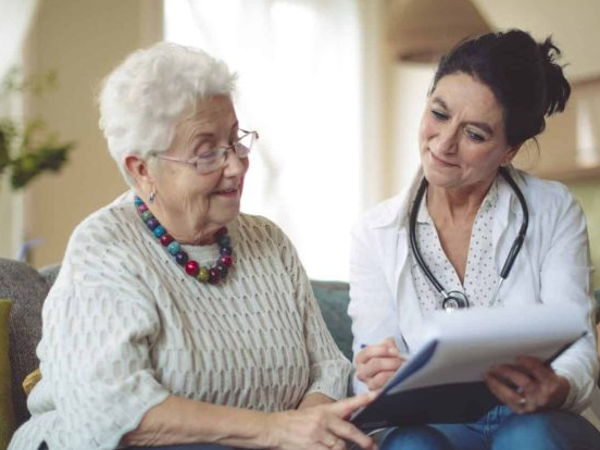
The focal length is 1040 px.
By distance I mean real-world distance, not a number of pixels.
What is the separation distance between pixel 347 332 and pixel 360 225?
1.46 feet

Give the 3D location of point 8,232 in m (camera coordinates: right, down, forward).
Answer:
(-1.35, 0.03, 4.85)

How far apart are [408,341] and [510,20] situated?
4289 millimetres

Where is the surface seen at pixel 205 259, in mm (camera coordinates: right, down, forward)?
(-171, 62, 1894)

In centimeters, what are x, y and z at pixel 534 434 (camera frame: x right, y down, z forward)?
(37, 33, 161)

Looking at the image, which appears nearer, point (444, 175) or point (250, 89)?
point (444, 175)

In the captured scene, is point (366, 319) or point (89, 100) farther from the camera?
point (89, 100)

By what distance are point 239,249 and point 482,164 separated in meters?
0.52

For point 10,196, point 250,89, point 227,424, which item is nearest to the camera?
point 227,424

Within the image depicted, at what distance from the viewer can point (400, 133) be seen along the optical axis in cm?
667

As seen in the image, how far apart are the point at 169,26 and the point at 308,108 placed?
1025mm

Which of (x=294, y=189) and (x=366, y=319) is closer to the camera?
(x=366, y=319)

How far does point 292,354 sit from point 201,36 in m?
4.03

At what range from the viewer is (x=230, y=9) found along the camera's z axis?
5.82 meters

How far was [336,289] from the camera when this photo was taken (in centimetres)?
269

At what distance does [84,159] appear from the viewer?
5070mm

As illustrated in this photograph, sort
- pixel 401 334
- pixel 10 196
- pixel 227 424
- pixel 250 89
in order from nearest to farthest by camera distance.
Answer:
pixel 227 424 → pixel 401 334 → pixel 10 196 → pixel 250 89

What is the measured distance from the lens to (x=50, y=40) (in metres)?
5.00

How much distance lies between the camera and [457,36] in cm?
466

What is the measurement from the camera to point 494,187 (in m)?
2.13

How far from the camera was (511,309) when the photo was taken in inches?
57.2

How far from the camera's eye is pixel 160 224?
6.18ft

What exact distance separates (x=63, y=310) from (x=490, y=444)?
799mm
